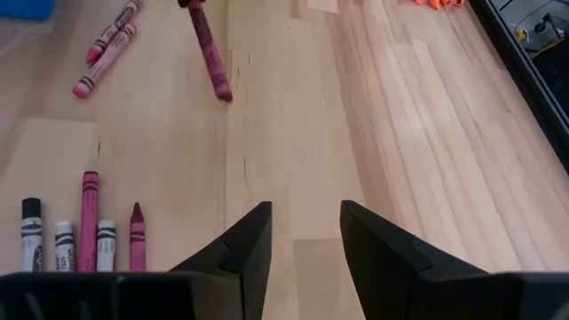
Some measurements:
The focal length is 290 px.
Input: After swapping the positions of the pink crayon at (84, 87) and the maroon crayon at (214, 65) in an editor, which side of the pink crayon at (84, 87) is the maroon crayon at (214, 65) on, left or right?
Output: left
Input: On a round trip from its current spot to the maroon crayon at (214, 65) and back, does the gripper's outbound leg head left in the camera view?
Output: yes
Input: With the picture turned half a revolution, where would the pink crayon at (84, 87) lie relative to the gripper, right or left?
Output: right
